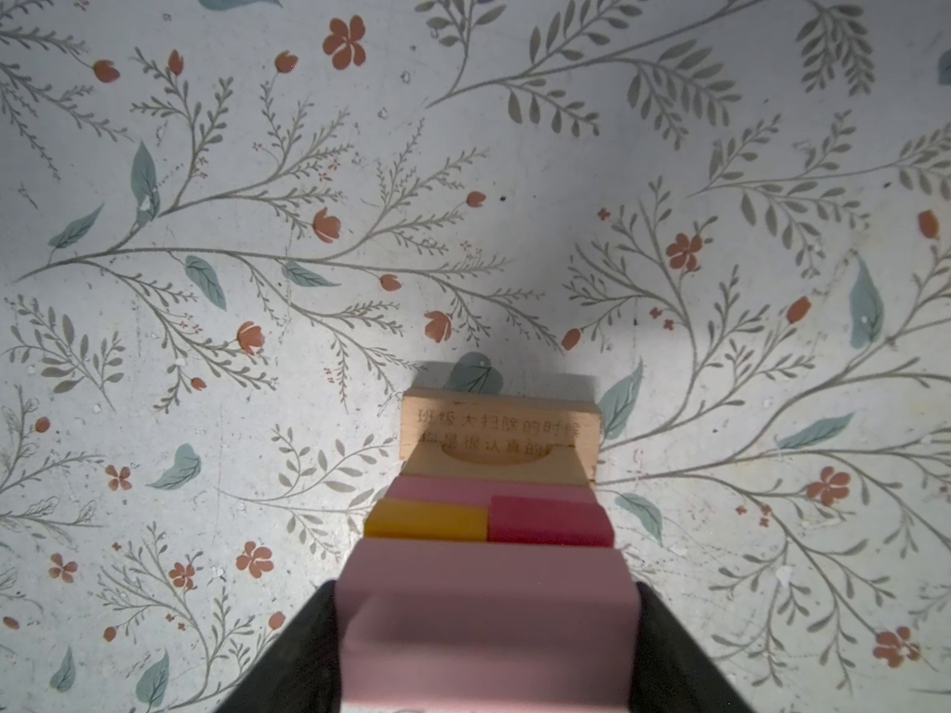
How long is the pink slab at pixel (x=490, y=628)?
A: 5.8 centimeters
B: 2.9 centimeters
A

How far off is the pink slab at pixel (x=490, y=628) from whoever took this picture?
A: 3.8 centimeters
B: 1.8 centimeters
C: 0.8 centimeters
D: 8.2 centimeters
D

